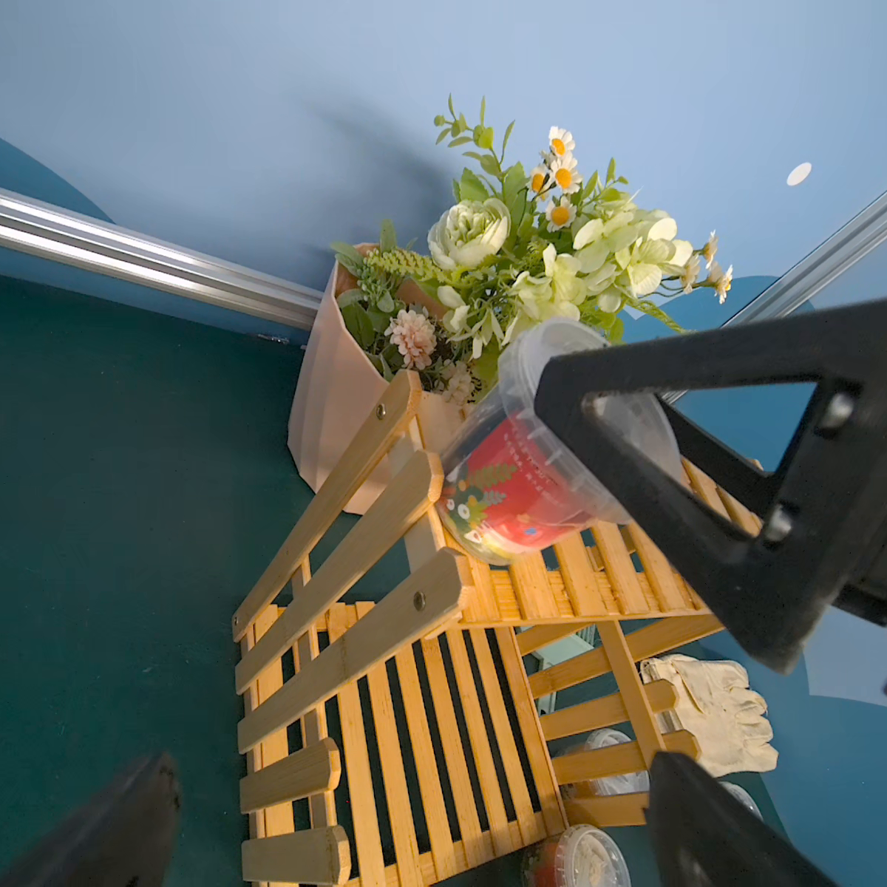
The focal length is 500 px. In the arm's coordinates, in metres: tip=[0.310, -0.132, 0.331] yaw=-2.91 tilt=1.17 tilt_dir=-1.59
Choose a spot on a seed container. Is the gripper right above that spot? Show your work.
Seed container: pixel (517, 493)
Going straight down, the gripper lands at: (164, 840)
Error right in the image ≈ 0.041 m
Error up in the image ≈ 0.076 m
Image right, in the arm's axes = (cos(yaw), sin(yaw)) = (cos(-2.91), sin(-2.91)) = (-0.973, -0.230)
Image up, in the arm's axes = (-sin(yaw), cos(yaw)) = (0.230, -0.973)
Move = error right × image right + error up × image up = 0.041 × (-0.973, -0.230) + 0.076 × (0.230, -0.973) = (-0.022, -0.083) m
Goal = tip + move = (0.310, -0.132) + (-0.022, -0.083) = (0.288, -0.215) m
Length of the move = √((-0.022)² + (-0.083)²) = 0.086 m
Lined up (within 0.02 m)? 0.086 ≥ 0.02, so no
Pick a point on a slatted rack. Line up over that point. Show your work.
Slatted rack: pixel (403, 692)
Going straight down, the gripper lands at: (164, 840)
Error right in the image ≈ 0.164 m
Error up in the image ≈ 0.101 m
Image right, in the arm's axes = (cos(yaw), sin(yaw)) = (cos(-2.91), sin(-2.91)) = (-0.973, -0.230)
Image up, in the arm's axes = (-sin(yaw), cos(yaw)) = (0.230, -0.973)
Move = error right × image right + error up × image up = 0.164 × (-0.973, -0.230) + 0.101 × (0.230, -0.973) = (-0.136, -0.136) m
Goal = tip + move = (0.310, -0.132) + (-0.136, -0.136) = (0.174, -0.268) m
Length of the move = √((-0.136)² + (-0.136)²) = 0.192 m
Lined up before moving (within 0.02 m)? 0.192 ≥ 0.02, so no
